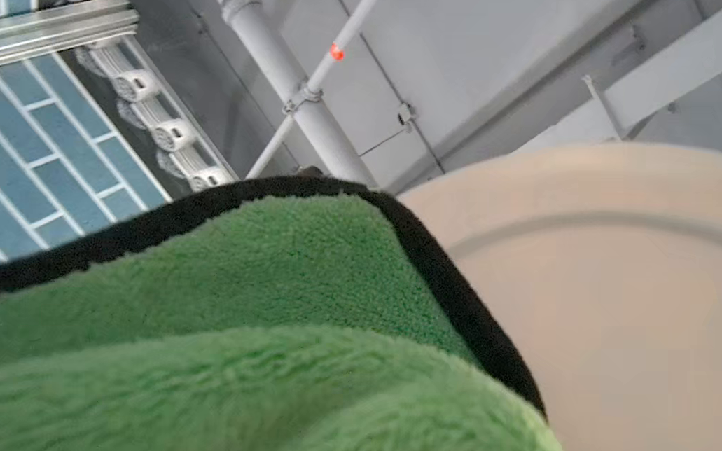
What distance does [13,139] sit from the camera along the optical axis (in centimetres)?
71.3

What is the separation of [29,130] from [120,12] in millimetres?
211

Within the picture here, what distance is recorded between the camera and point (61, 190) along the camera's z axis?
2.349ft

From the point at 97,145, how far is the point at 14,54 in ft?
0.416

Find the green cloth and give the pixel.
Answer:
[157,438]

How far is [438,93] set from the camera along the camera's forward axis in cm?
258.7

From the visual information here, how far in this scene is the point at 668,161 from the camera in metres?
0.141

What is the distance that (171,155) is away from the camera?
0.801 meters

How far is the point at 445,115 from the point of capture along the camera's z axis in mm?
2612

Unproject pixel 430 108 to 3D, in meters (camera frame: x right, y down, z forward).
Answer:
(0.399, -0.578, 2.659)

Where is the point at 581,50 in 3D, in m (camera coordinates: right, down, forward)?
(0.959, -0.699, 2.009)

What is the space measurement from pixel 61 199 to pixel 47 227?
4.0cm

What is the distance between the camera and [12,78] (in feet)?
2.425

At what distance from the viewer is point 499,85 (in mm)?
2329
